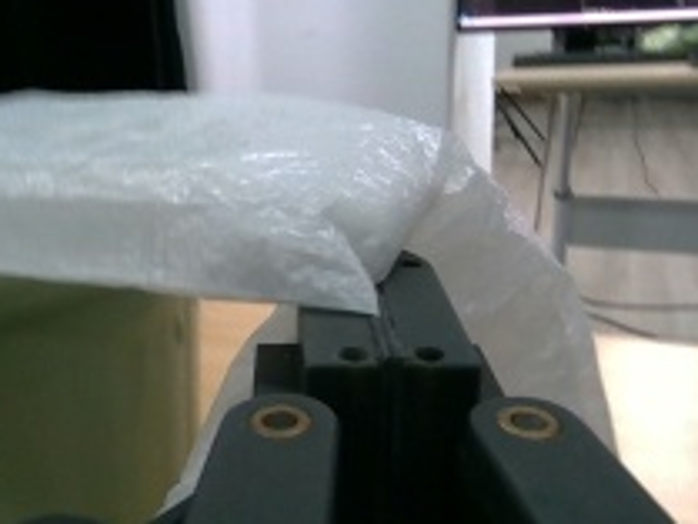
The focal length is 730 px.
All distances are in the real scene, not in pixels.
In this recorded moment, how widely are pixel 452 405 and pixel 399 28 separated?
1834 mm

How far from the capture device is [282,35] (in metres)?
1.87

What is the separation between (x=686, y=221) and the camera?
71.64 inches

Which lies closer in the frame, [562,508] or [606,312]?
[562,508]

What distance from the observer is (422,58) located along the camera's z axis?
182.9 cm

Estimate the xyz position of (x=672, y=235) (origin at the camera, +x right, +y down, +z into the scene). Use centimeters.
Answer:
(79.1, -6.6, 184.4)

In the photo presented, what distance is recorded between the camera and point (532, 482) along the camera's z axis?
0.06 meters

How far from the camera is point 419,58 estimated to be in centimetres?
182.9

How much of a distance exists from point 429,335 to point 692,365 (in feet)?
1.65

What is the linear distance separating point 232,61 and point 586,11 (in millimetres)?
884

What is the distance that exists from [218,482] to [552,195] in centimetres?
192.1

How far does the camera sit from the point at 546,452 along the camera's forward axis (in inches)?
2.69

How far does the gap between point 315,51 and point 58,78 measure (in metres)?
0.65

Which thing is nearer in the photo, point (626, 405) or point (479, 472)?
point (479, 472)

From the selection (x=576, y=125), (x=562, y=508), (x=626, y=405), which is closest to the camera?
(x=562, y=508)

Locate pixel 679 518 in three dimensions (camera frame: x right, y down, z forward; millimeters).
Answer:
(164, 128, 373)

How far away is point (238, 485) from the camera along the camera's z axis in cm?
6.1

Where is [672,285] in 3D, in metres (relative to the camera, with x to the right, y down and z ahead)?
(1.000, 0.073, 2.330)

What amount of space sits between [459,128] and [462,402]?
1.95 meters

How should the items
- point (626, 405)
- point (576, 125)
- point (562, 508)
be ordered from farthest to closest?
point (576, 125), point (626, 405), point (562, 508)

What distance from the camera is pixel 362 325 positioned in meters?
0.09

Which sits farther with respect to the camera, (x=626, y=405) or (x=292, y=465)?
(x=626, y=405)

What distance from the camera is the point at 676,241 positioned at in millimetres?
1844
